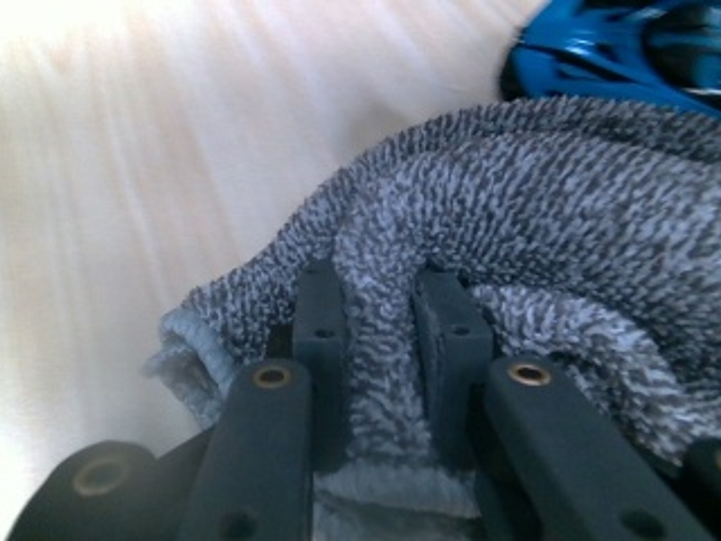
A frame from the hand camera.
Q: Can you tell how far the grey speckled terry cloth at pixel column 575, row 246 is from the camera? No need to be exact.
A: Roughly 87 millimeters
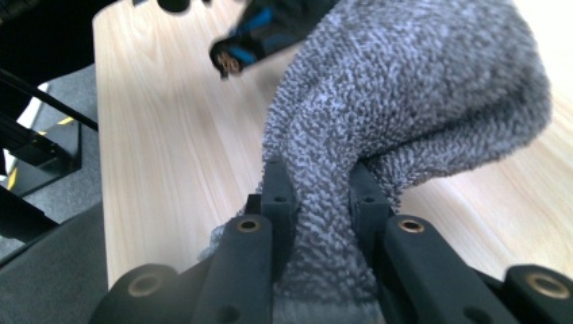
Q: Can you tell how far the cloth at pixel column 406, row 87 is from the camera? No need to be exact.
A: Roughly 83 millimeters
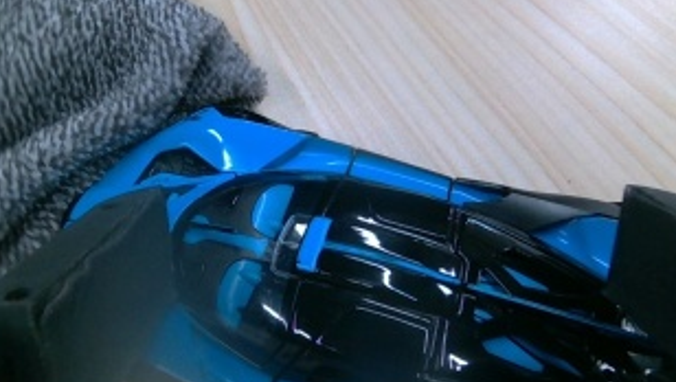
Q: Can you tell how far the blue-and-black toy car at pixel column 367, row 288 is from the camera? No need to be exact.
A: Roughly 91 millimeters
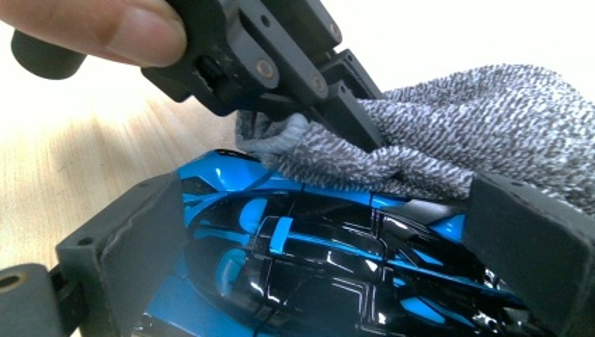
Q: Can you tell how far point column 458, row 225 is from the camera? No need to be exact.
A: Roughly 93 millimeters
